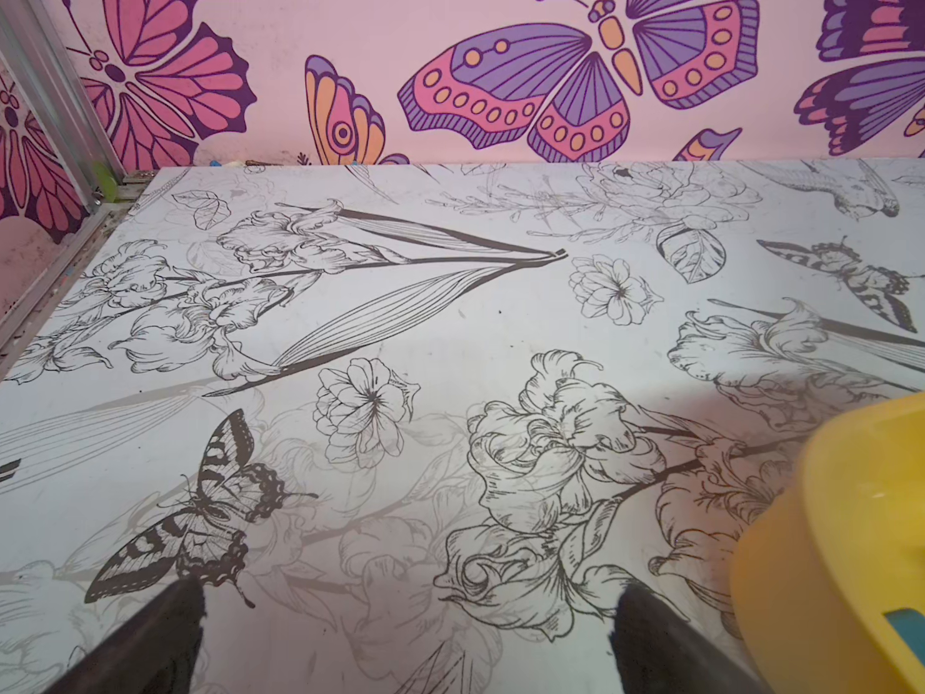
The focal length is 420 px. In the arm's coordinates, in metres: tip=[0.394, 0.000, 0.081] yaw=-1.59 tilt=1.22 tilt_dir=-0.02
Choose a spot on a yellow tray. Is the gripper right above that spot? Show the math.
Yellow tray: at (897, 522)
Spot straight below the gripper: (415, 671)
Gap right in the image ≈ 0.196 m
Gap up in the image ≈ 0.045 m
Image right, in the arm's axes = (cos(yaw), sin(yaw)) = (cos(-1.59), sin(-1.59)) = (-0.019, -1.000)
Image up, in the arm's axes = (-sin(yaw), cos(yaw)) = (1.000, -0.019)
Move = gap right × image right + gap up × image up = 0.196 × (-0.019, -1.000) + 0.045 × (1.000, -0.019) = (0.041, -0.197) m
New position = tip + move = (0.394, 0.000) + (0.041, -0.197) = (0.435, -0.197) m
Length of the move = √(0.041² + (-0.197)²) = 0.201 m
Lined up (within 0.02 m)? 0.201 ≥ 0.02, so no
